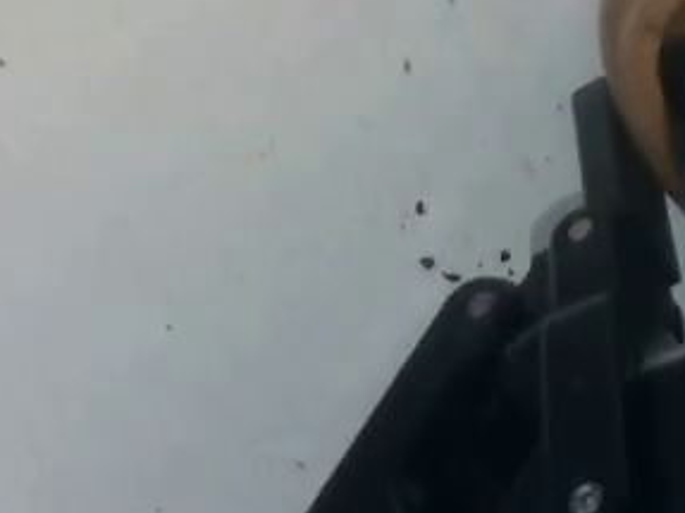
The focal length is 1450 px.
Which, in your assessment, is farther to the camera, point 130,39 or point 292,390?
point 292,390

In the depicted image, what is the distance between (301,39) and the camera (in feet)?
1.536

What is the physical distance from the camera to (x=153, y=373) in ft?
1.875

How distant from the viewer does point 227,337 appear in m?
0.548

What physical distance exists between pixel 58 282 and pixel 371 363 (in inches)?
4.94

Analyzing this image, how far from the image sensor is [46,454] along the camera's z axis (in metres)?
0.619

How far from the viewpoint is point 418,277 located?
50.1cm

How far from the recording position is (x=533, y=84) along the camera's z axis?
445 millimetres

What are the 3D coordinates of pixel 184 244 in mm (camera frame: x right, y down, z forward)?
(-56, -4, 531)

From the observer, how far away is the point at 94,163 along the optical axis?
526 mm

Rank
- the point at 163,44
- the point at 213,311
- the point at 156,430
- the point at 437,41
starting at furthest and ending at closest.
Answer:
the point at 156,430, the point at 213,311, the point at 163,44, the point at 437,41

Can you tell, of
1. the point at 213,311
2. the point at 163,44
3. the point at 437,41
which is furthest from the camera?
the point at 213,311

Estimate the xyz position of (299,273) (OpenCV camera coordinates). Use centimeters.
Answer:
(-1.5, 0.6, 51.9)

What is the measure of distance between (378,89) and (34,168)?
0.142m

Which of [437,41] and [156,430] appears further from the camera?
[156,430]

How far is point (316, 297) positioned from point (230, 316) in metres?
0.038

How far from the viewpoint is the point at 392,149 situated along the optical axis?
477mm

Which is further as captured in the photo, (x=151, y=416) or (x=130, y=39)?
(x=151, y=416)

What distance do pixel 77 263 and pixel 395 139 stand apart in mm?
146

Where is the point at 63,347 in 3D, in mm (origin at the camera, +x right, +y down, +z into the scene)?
(-109, 36, 581)

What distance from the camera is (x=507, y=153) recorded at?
1.515 ft

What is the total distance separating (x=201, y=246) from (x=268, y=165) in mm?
48

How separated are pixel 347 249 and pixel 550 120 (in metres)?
0.093
